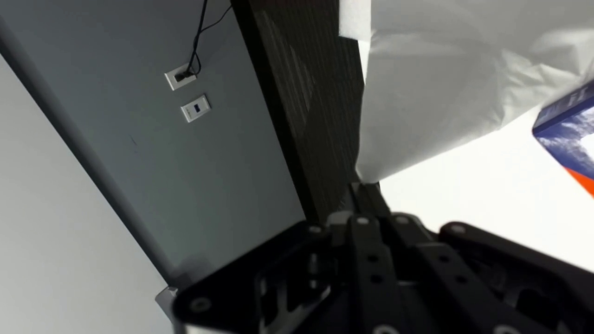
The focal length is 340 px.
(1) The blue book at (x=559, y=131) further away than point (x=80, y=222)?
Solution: No
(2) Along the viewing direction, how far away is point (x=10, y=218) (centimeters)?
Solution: The camera is 99 centimeters from point (x=10, y=218).
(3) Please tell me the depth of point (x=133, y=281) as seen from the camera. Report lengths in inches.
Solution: 51 inches.
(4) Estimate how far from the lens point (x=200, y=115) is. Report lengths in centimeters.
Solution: Looks like 142 centimeters.
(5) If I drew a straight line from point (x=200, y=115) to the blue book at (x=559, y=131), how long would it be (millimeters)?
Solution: That's roughly 1316 millimeters.
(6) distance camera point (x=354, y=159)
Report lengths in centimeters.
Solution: Looks like 157 centimeters.
